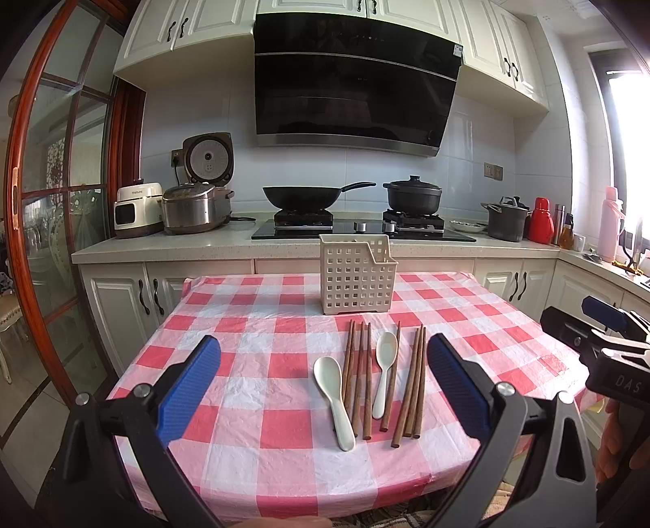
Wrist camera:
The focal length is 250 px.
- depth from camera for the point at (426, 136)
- 104.3 centimeters
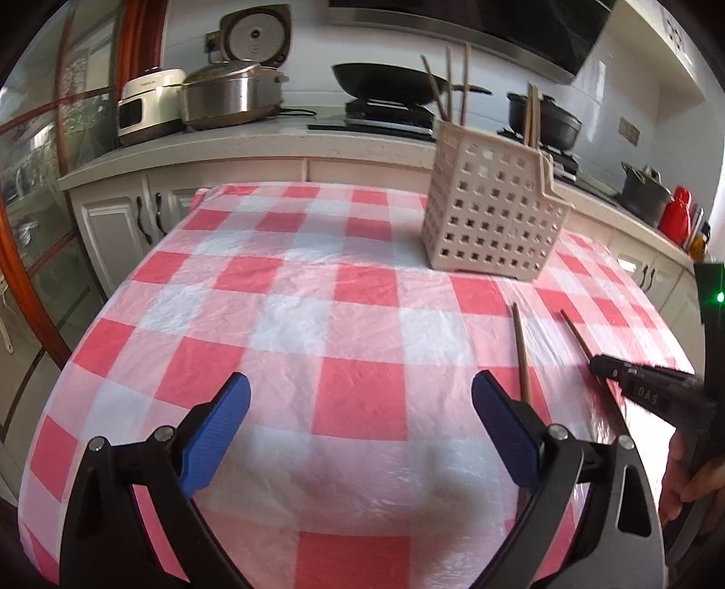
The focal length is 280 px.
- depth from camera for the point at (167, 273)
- 24.1 centimeters
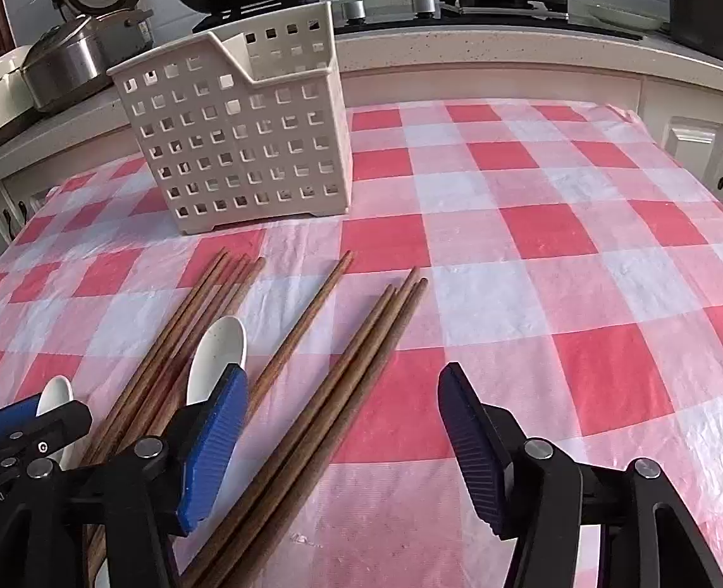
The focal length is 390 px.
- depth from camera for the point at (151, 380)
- 19.0 centimeters
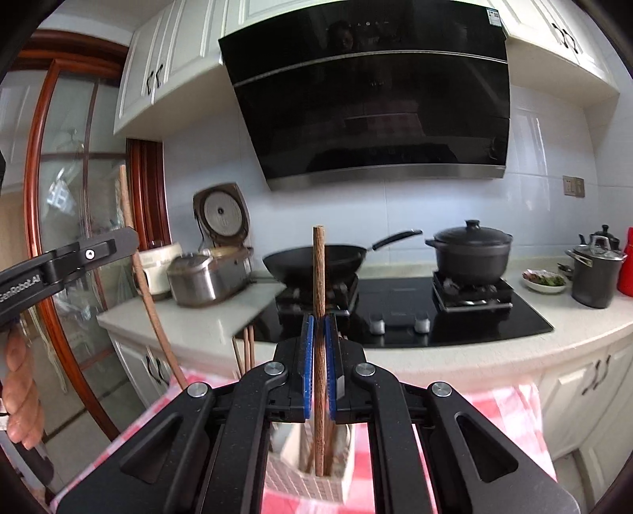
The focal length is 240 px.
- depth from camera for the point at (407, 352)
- 43.6 centimeters
